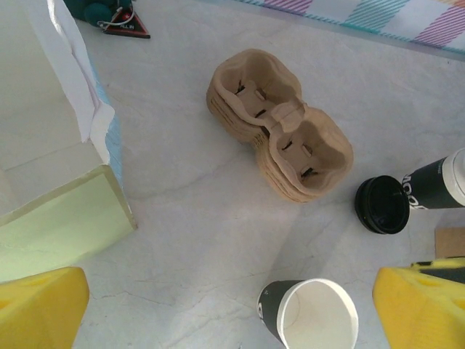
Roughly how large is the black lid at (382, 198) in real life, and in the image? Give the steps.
True size ≈ 8.8 cm
Opposite edges: (382, 176), (382, 233)
Size in the image = 233 − 176 = 57 px
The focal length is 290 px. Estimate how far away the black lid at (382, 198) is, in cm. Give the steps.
Depth = focal length × true size / size in the image = 290 × 8.8 / 57 = 44.8 cm
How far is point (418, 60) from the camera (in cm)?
59.3
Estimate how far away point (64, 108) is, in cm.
38.6
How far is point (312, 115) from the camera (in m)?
0.38
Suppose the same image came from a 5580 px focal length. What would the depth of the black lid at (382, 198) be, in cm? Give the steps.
Depth = focal length × true size / size in the image = 5580 × 8.8 / 57 = 861.5 cm
